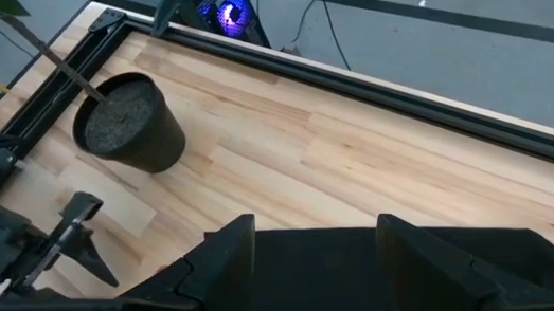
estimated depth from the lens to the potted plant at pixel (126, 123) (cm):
44
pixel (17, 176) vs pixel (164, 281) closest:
pixel (164, 281)
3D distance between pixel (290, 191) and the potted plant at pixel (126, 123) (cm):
22
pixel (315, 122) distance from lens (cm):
45
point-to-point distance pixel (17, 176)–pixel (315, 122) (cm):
51
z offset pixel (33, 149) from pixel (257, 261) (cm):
22
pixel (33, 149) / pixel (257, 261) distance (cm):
48
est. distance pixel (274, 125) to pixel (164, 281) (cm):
41
